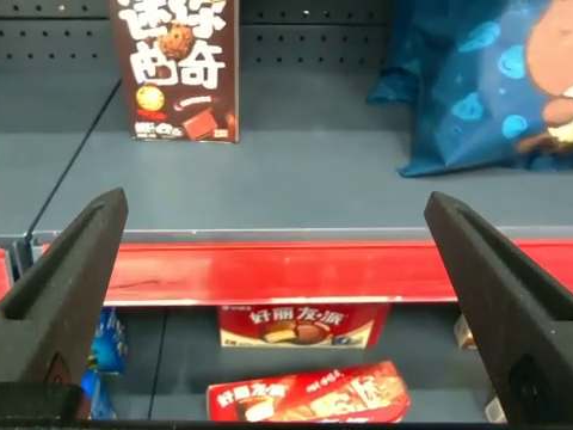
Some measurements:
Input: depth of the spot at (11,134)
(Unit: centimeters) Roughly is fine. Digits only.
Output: 32
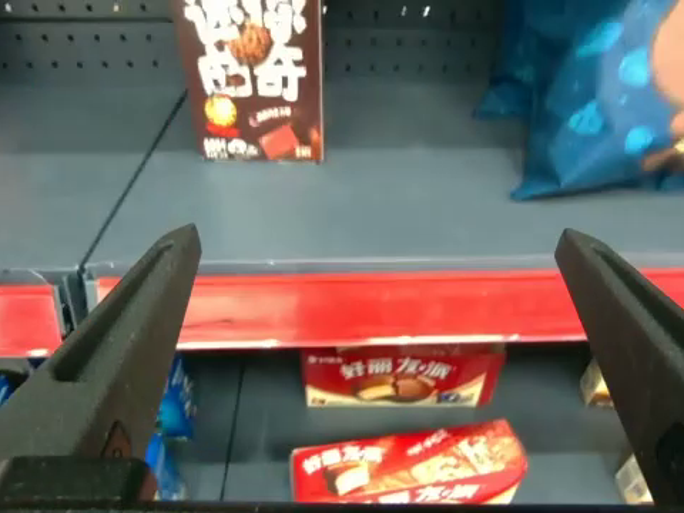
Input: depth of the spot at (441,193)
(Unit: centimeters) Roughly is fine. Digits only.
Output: 32
